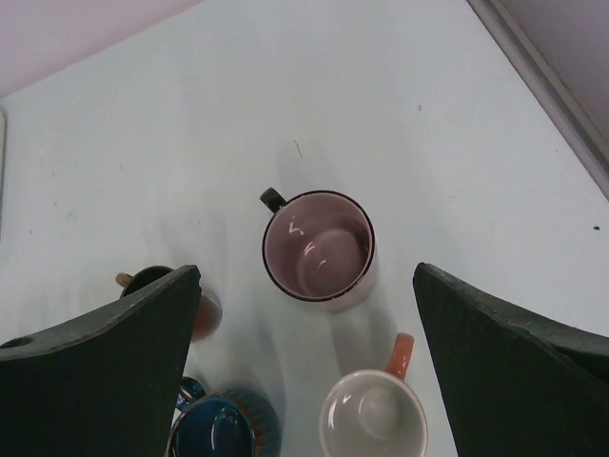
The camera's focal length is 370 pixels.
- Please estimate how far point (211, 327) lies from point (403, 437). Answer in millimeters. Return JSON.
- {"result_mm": 198}
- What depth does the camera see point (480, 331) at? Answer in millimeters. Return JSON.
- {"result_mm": 93}
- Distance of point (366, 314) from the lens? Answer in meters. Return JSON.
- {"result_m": 0.339}
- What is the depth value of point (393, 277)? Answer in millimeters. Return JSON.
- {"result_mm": 345}
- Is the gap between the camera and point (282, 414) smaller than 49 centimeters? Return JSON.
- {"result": true}
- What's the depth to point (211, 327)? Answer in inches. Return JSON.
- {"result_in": 14.4}
